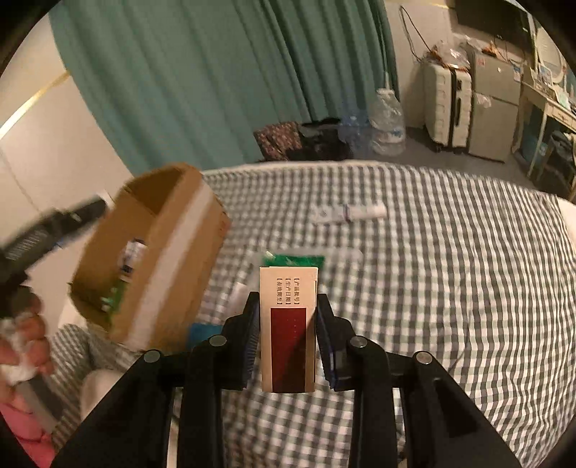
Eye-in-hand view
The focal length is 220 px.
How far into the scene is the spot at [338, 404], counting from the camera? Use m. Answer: 0.188 m from the camera.
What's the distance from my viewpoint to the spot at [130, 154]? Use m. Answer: About 0.650 m from the camera.
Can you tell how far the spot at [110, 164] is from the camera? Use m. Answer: 0.514 m, roughly.
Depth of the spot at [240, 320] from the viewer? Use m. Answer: Around 0.088 m.
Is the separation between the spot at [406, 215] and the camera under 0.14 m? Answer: No.
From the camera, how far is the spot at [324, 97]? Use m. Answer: 1.634 m.
